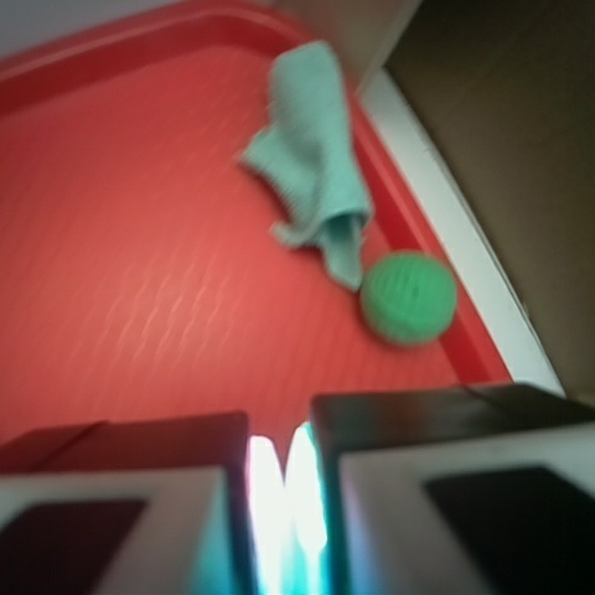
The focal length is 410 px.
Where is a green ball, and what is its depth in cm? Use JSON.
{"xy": [408, 291], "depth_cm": 17.1}
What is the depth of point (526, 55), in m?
0.16
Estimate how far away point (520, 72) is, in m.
0.17
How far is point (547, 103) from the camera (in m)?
0.16
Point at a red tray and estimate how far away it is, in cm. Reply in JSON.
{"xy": [99, 273], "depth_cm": 17.8}
